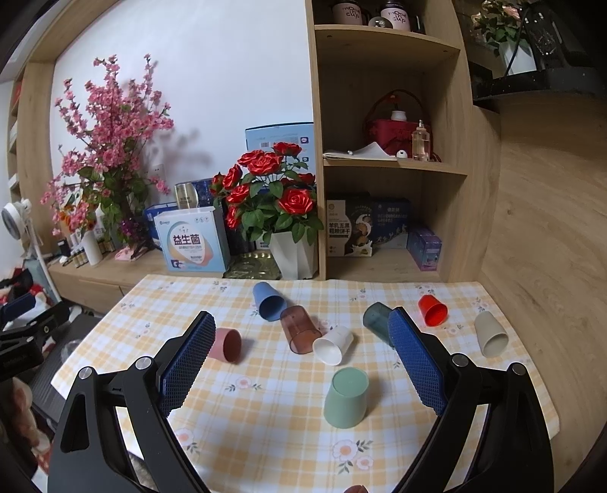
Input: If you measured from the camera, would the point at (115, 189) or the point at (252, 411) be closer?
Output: the point at (252, 411)
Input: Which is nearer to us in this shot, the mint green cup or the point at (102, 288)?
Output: the mint green cup
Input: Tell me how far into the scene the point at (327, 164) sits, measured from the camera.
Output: 54.8 cm
